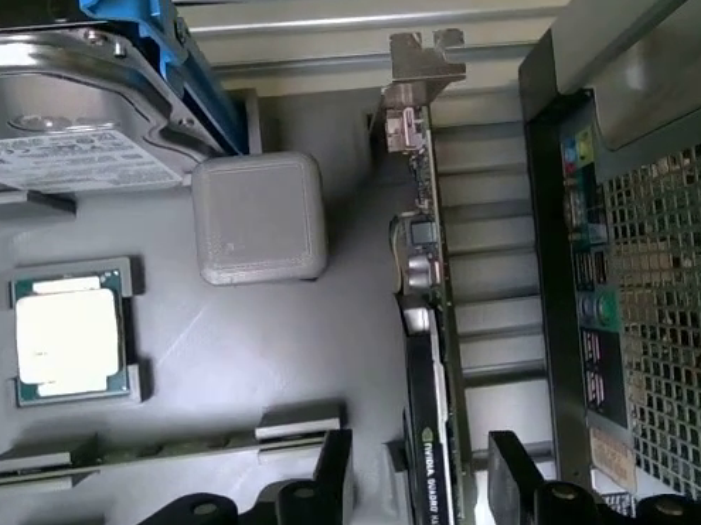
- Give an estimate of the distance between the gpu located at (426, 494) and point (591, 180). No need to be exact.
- 0.14 m
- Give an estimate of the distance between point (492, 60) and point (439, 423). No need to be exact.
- 0.18 m
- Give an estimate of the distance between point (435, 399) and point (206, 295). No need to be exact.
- 0.13 m
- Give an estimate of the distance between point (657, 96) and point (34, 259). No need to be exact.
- 0.26 m
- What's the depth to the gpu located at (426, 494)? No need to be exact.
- 0.19 m
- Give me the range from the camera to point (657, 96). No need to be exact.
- 0.17 m
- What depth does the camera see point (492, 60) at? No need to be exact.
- 0.27 m
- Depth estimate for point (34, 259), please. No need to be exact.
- 0.26 m
